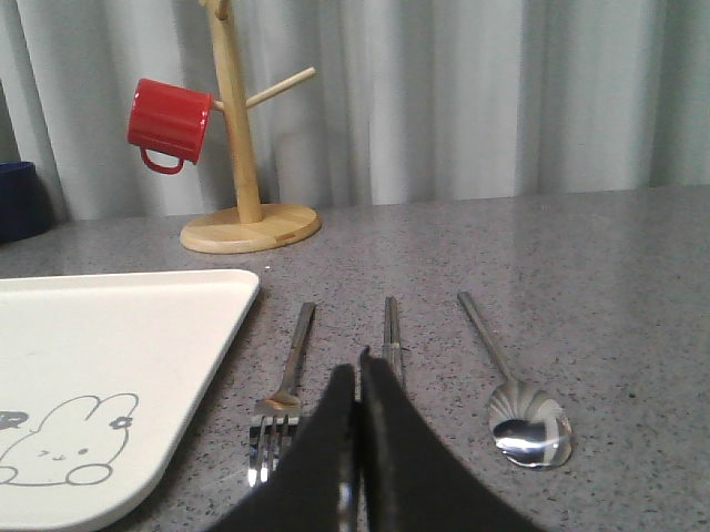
Q: If the hand keeps moving straight where it points, how far until the fingertips are level with the fork near (290, 367) in inches? Number only.
A: 7.2
Q: How should I move, left or right, to get my gripper in line with the fork near (290, 367)?
A: left
Q: Right or left: which way to slide the gripper toward the chopsticks near (389, 328)?
A: right
Q: what's the side-to-side gap from the fingers to the spoon near (530, 426)
(Unit: inches)
A: right by 3.1
Q: would 2 in of forward travel leave the gripper short of the spoon near (530, 426)
A: Yes
Q: Project the fingertip-to-chopsticks near (389, 328) vector onto the approach axis: how long is it in inches? Number only.
A: 8.9
